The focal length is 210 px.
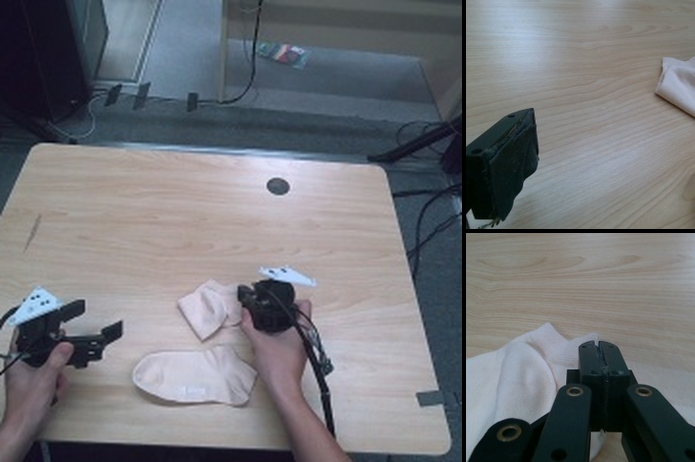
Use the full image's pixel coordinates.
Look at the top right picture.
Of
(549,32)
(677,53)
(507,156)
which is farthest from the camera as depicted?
(677,53)

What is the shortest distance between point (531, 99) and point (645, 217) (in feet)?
0.41

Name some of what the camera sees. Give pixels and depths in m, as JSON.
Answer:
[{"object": "folded sock", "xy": [692, 88], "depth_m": 0.223}]

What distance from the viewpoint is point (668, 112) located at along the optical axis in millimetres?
203

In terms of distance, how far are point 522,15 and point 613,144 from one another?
0.612 feet

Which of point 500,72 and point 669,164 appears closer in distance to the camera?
point 669,164

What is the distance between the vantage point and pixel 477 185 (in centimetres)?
6.6

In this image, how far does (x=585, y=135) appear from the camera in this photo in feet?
0.55

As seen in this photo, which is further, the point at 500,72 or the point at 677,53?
the point at 677,53

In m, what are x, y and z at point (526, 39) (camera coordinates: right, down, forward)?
(-0.055, -0.078, 0.223)

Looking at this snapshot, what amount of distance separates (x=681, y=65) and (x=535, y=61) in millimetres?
175

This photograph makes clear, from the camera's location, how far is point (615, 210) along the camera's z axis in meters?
0.13

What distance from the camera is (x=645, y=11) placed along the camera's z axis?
1.138ft

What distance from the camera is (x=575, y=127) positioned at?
168mm

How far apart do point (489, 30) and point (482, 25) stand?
0.01m

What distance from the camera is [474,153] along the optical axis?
6.6cm

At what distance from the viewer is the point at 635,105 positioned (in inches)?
7.81

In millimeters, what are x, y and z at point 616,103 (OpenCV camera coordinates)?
(34, -10, 194)
